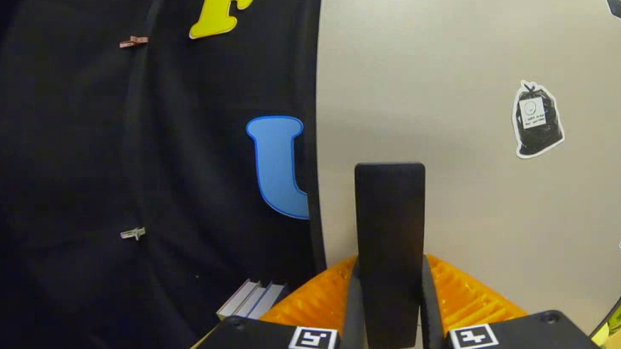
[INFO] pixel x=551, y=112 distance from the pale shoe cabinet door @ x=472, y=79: 5.8 centimetres
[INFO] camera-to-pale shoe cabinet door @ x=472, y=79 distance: 12.3 centimetres
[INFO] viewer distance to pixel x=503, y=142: 12.6 centimetres
